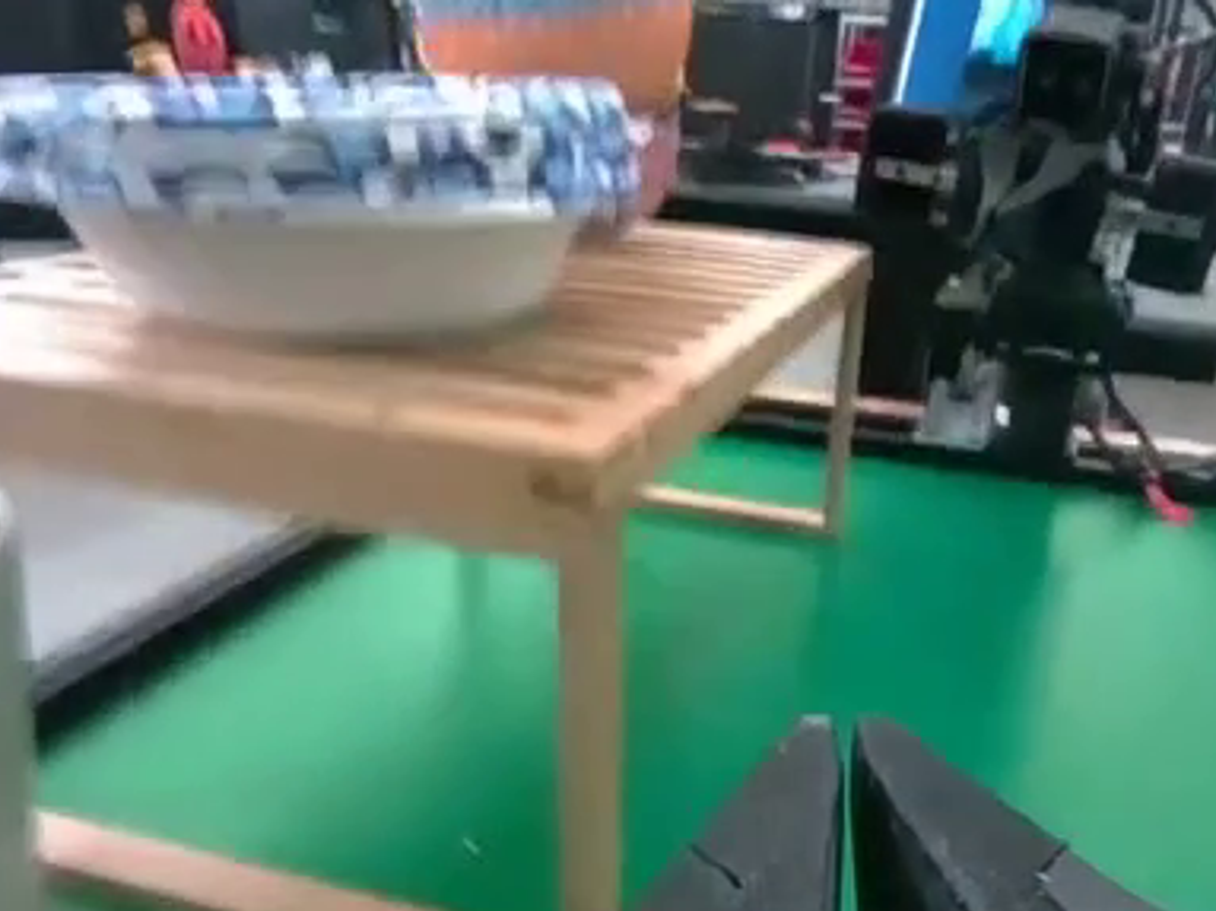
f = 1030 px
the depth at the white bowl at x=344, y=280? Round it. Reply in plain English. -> Looking through the camera, the white bowl at x=344, y=280 is about 10 inches away.
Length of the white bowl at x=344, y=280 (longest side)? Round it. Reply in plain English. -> Physically, the white bowl at x=344, y=280 is about 4 inches in length.
